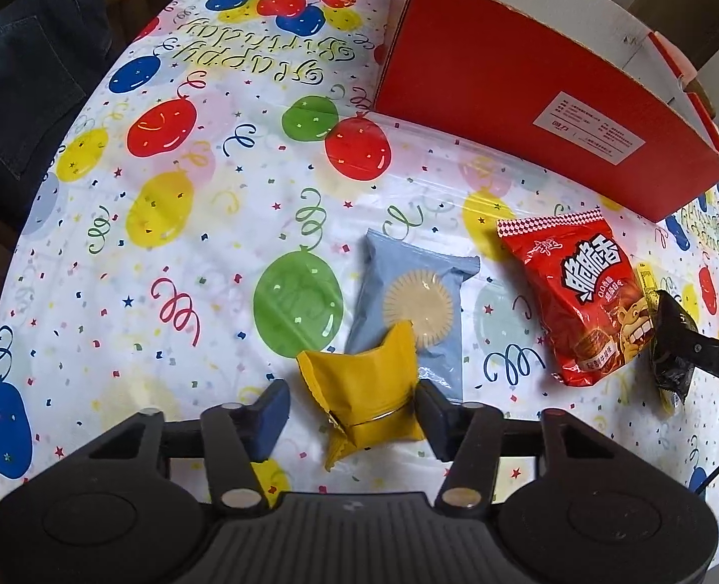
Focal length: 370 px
Pick the farther one: the spot at <58, 164> or the spot at <626, 47>.
A) the spot at <58, 164>
B) the spot at <626, 47>
Answer: B) the spot at <626, 47>
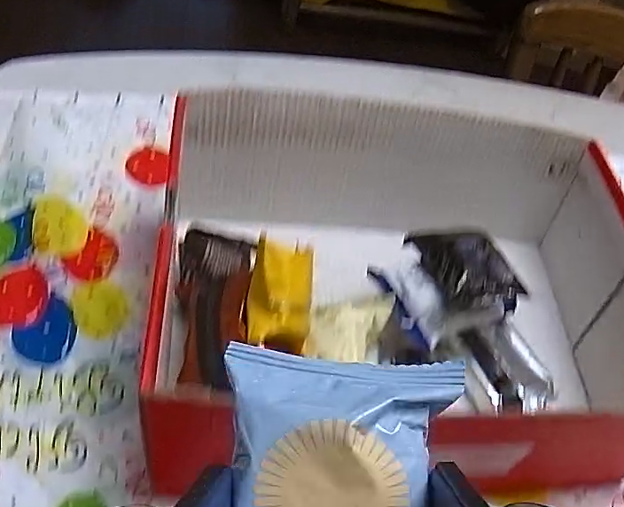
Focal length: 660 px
Pick the farther one: the spot at <221, 339> or the spot at <592, 104>.
A) the spot at <592, 104>
B) the spot at <221, 339>
Answer: A) the spot at <592, 104>
